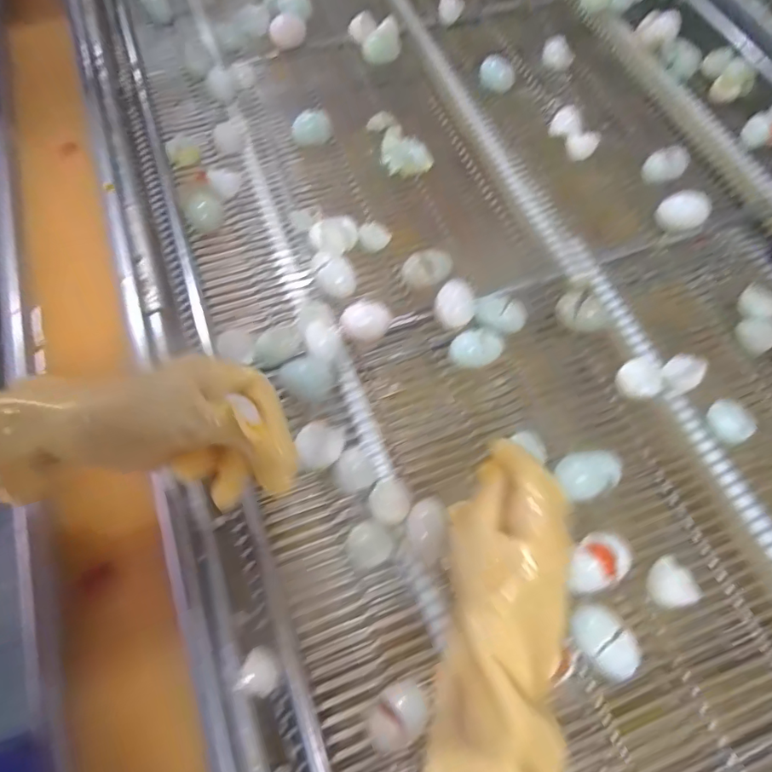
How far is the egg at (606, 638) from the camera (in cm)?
44.1
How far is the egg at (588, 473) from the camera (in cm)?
50.6
